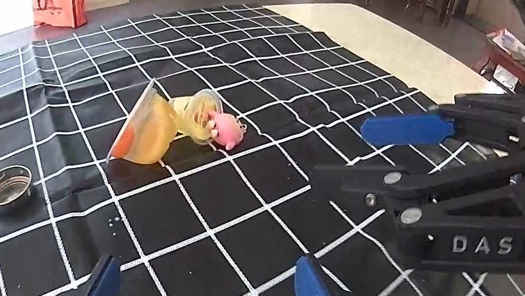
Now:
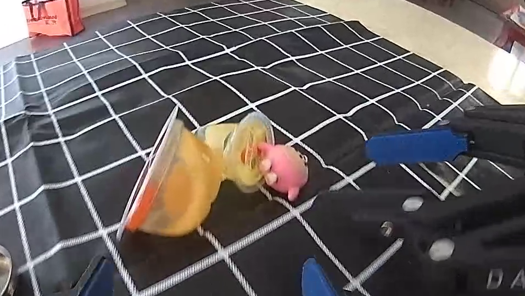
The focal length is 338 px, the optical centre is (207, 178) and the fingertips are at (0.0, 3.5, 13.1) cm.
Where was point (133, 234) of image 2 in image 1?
[117, 161]
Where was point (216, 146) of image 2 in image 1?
[179, 111]
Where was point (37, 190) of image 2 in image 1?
[51, 135]
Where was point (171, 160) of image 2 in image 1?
[144, 114]
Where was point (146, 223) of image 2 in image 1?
[126, 154]
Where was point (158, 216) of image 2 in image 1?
[134, 148]
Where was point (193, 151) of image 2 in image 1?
[160, 110]
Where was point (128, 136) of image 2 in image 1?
[120, 105]
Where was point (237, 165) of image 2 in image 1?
[191, 123]
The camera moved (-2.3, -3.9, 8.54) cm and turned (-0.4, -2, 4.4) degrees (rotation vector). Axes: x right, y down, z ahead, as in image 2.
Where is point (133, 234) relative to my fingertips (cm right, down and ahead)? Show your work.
In image 1: (117, 161)
Lens distortion: small
With the camera's turn undone = (117, 161) rotated by (0.4, 2, -4.4) degrees = (128, 165)
Disparity in y = 165 - 234 = -69 px
Pixels from centre = 165 - 178 = -13 px
Depth = (focal length * move down - pixels from centre * move ahead) / disparity = (338 * (-3.9) - (-13) * 8.54) / (-69) = (-1318.2 - (-111.02)) / (-69) = -1207.18 / (-69) = 17.5 cm
Right of the camera = (x - centre x) * depth / focal length = (133 - 207) * 17.5 / 338 = -3.8 cm
Down from the camera = (y - centre y) * depth / focal length = (234 - 178) * 17.5 / 338 = 2.9 cm
From the fingertips = (right, down, depth) - fingertips = (-3.8, 2.9, 17.5) - (0.0, 3.5, 13.1) = (-3.8, -0.6, 4.4) cm
Is that point where the fingertips would close? no
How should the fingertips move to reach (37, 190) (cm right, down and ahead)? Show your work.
In image 1: (51, 135)
Lens distortion: too large to triangulate
Depth by eye: about 20.6 cm
Right of the camera: about -11.4 cm
Down from the camera: about 0.8 cm
From the fingertips = (right, down, depth) - fingertips = (-11.4, 0.8, 20.6) - (0.0, 3.5, 13.1) = (-11.4, -2.7, 7.5) cm
Is that point where the fingertips would close? no
